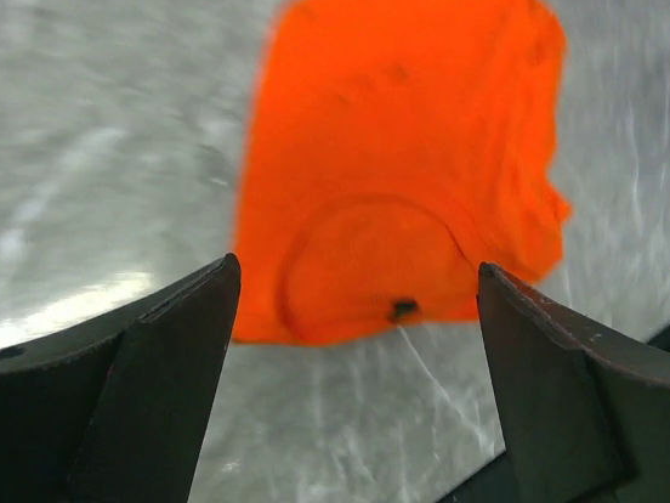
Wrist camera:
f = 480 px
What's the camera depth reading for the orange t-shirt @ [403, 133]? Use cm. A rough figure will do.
35 cm.

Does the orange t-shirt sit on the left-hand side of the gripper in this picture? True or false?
False.

